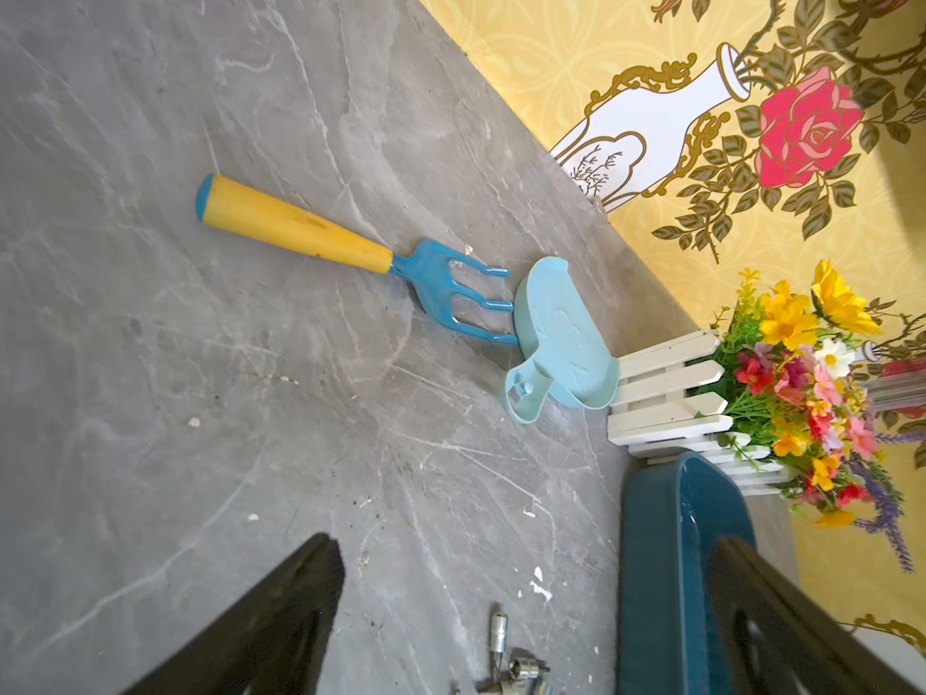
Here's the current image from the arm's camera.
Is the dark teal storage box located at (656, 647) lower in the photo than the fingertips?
Yes.
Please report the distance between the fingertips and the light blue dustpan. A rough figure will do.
30 cm.
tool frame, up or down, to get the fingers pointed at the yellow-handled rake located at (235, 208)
Up.
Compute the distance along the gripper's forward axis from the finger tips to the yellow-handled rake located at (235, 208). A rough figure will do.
14 cm.
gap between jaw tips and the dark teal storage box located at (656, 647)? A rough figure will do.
28 cm.
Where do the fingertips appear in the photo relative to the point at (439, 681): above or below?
Above.
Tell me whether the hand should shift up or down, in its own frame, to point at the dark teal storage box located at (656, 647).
Down.
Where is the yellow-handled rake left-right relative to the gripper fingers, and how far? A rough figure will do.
Left: 15 cm.
